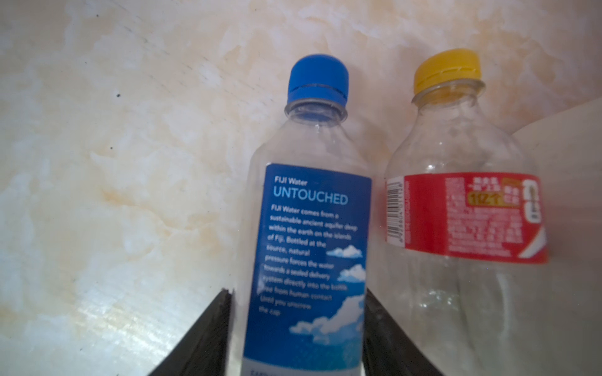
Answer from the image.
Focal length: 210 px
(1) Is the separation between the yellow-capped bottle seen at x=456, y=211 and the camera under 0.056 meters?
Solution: no
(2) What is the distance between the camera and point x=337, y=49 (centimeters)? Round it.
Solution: Roughly 15 centimeters.
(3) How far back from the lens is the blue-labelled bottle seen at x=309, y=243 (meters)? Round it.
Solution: Maybe 0.07 meters.
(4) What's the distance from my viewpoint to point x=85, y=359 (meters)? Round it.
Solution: The depth is 0.11 meters.
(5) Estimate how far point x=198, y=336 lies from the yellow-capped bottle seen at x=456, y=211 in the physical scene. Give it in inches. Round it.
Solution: approx 4 inches
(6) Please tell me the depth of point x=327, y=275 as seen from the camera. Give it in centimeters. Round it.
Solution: 7 centimeters, roughly.
